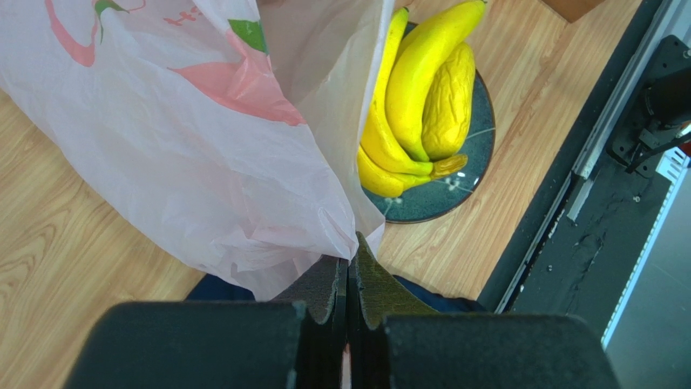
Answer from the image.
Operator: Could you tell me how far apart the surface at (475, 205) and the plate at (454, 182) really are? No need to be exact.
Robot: Approx. 5cm
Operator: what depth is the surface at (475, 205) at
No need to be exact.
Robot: Approx. 39cm
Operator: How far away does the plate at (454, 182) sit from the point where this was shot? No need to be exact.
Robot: Approx. 37cm
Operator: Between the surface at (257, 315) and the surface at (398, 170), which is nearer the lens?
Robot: The surface at (257, 315)
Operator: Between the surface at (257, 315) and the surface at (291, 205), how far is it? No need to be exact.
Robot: Approx. 8cm
